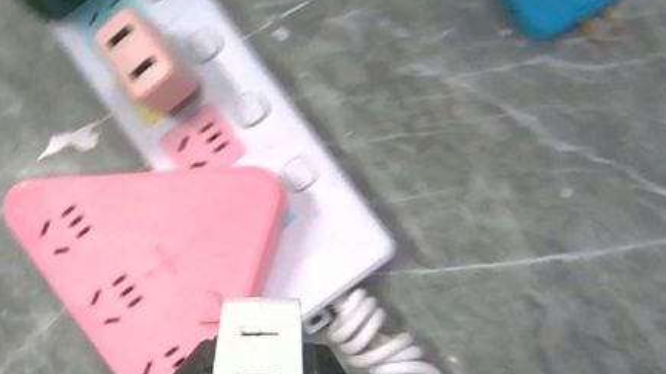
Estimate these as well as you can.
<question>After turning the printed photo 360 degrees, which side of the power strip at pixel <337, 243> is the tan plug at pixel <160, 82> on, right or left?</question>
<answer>Left.</answer>
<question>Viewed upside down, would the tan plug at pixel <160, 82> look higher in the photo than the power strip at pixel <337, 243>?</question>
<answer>No.</answer>
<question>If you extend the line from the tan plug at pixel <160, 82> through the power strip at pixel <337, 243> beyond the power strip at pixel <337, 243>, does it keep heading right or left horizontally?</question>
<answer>Right.</answer>
